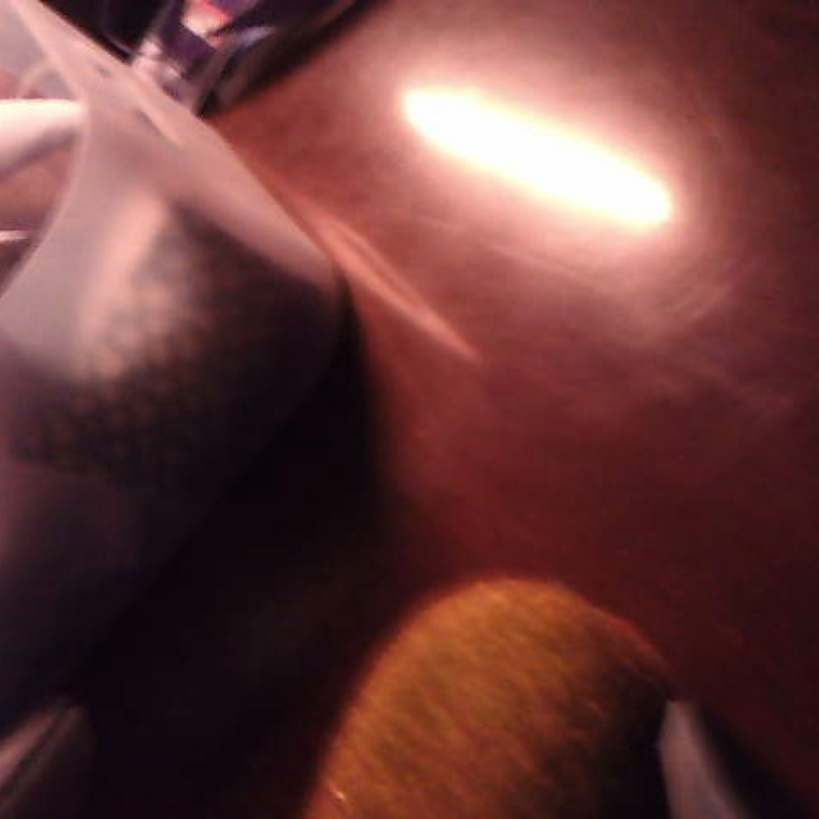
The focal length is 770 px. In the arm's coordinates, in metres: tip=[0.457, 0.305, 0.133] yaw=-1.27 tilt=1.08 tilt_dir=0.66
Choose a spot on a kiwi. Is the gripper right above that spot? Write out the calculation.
Kiwi: pixel (490, 700)
Going straight down, the gripper lands at: (475, 718)
Offset right in the image: about 0.002 m
Offset up in the image: about 0.003 m
Image right, in the arm's axes = (cos(yaw), sin(yaw)) = (cos(-1.27), sin(-1.27)) = (0.296, -0.955)
Image up, in the arm's axes = (-sin(yaw), cos(yaw)) = (0.955, 0.296)
Move = offset right * image right + offset up * image up = 0.002 * (0.296, -0.955) + 0.003 * (0.955, 0.296) = (0.003, -0.001) m
New position = tip + move = (0.457, 0.305) + (0.003, -0.001) = (0.460, 0.304) m
Length of the move = sqrt(0.003^2 + (-0.001)^2) = 0.003 m
Lined up (within 0.02 m)? 0.003 < 0.02, so yes
